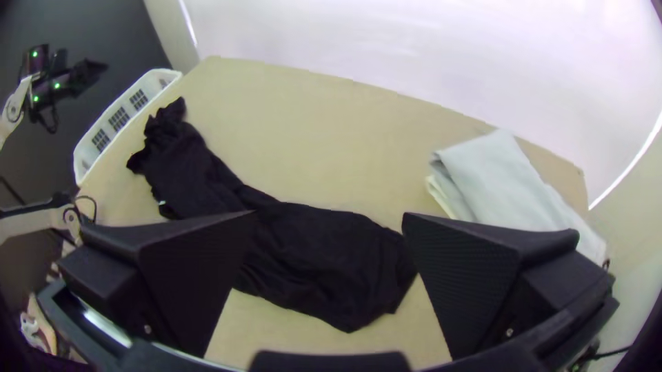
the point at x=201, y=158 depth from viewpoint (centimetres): 41.7
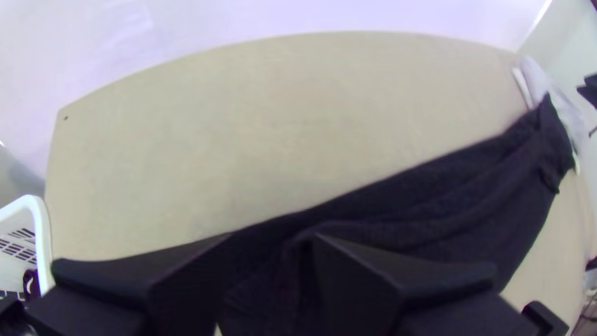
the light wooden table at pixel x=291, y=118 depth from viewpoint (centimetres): 23.1
